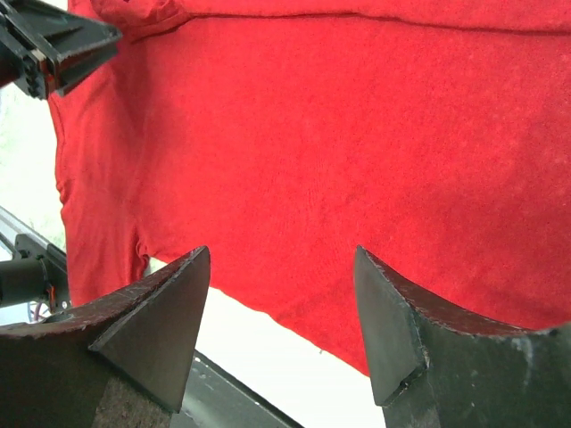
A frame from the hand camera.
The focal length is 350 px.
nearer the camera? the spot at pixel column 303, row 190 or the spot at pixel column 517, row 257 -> spot at pixel column 517, row 257
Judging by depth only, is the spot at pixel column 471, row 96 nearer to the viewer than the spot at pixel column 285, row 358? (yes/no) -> Yes
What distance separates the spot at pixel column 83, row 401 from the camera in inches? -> 2.5
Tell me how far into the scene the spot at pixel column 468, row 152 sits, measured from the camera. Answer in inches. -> 8.7
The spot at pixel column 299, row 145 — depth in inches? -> 11.2
